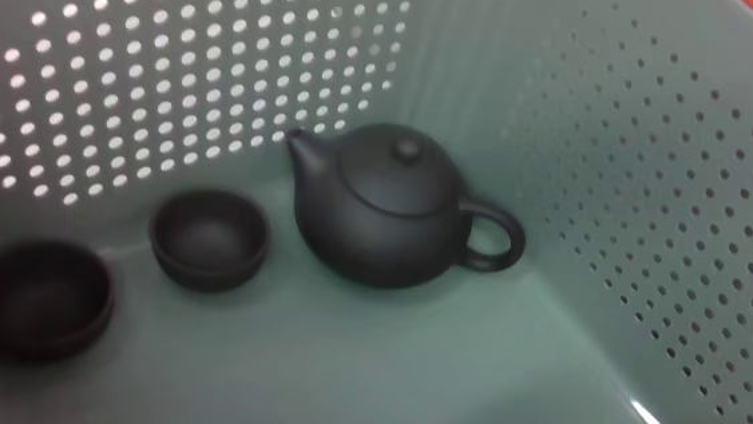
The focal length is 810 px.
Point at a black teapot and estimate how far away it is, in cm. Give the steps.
Position in the image: (389, 214)
Edge pixels: (294, 211), (486, 201)
Size in pixels = √((486 - 294)² + (211 - 201)²) = 192 px
True size ≈ 8.2 cm
Depth = focal length × true size / size in pixels = 810 × 8.2 / 192 = 34.6 cm
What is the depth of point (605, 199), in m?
0.33
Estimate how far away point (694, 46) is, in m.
0.28
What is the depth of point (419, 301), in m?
0.36
